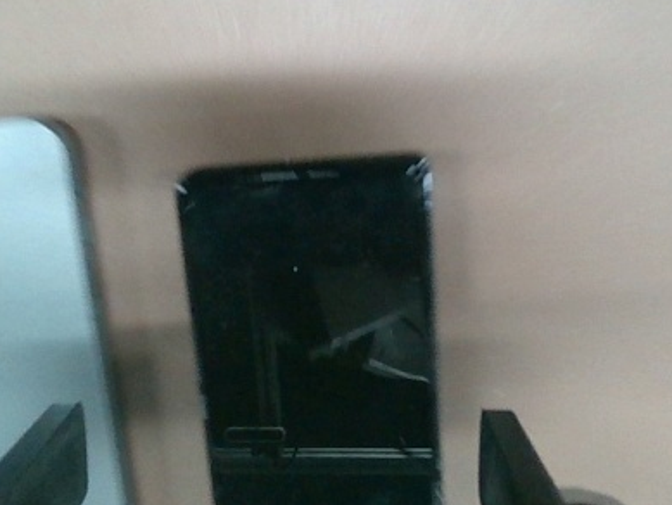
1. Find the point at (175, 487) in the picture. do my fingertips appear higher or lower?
higher
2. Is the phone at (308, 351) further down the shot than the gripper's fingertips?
no
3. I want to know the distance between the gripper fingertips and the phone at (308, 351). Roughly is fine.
4 centimetres
